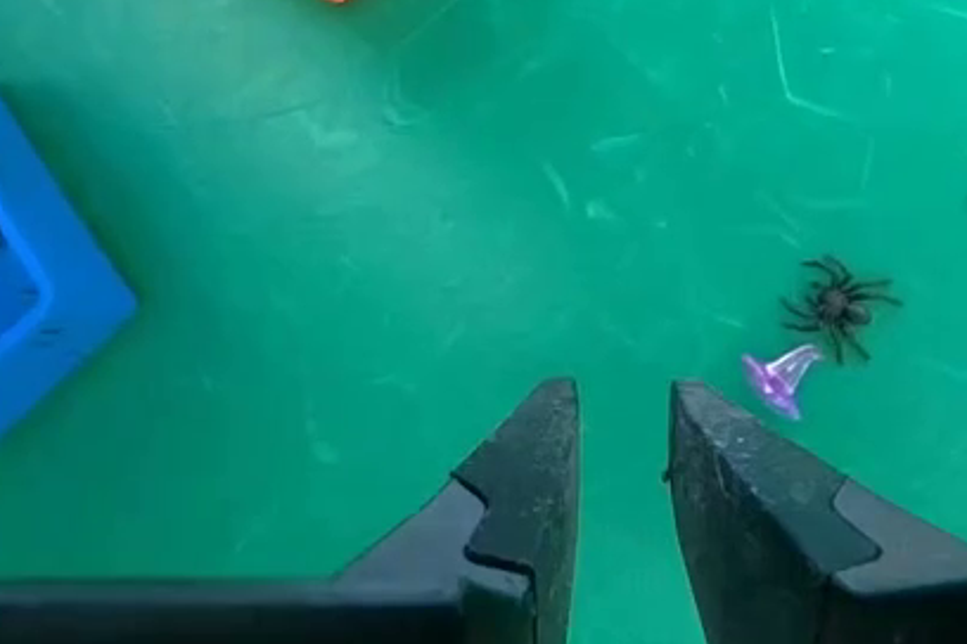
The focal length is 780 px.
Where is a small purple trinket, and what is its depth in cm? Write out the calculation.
Location: (773, 377)
Edge pixels: (743, 361), (799, 381)
Size in pixels = √((799 - 743)² + (381 - 361)²) = 59 px
True size ≈ 1.8 cm
Depth = focal length · true size / size in pixels = 780 · 1.8 / 59 = 23.8 cm
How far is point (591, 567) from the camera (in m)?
0.24
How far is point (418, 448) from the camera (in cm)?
25.8
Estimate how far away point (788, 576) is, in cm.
6.6
